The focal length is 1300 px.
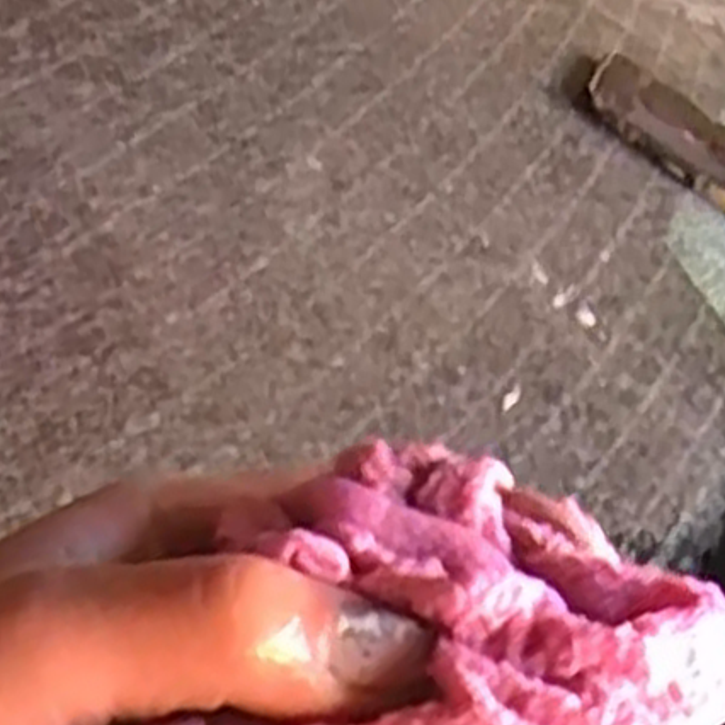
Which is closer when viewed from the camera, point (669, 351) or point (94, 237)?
point (94, 237)

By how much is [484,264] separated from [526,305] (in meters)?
0.028

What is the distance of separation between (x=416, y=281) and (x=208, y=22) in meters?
0.176

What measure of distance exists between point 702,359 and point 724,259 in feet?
0.269

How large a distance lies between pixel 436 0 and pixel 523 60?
60 millimetres

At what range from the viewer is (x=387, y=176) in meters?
0.625

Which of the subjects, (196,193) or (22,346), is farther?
(196,193)

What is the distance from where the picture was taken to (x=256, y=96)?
0.621 metres

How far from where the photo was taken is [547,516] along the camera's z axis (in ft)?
0.847

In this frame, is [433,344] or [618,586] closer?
[618,586]

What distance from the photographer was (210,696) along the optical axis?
0.217 m

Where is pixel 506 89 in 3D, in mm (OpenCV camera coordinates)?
(79, -150, 714)

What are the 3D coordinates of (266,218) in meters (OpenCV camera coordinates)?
(-0.043, -0.064, 0.576)

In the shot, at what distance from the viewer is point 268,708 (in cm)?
21.8

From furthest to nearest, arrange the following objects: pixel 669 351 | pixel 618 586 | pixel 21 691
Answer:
pixel 669 351, pixel 618 586, pixel 21 691

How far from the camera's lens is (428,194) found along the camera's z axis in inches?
24.83

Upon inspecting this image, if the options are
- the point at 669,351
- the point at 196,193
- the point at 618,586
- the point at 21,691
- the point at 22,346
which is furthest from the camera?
the point at 669,351

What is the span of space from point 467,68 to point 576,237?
0.123 meters

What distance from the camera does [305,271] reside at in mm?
570

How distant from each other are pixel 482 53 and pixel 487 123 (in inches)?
2.43

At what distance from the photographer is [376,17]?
702 millimetres

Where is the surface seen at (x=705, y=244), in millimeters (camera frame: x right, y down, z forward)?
(182, -63, 698)

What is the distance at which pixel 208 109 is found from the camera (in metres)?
0.602
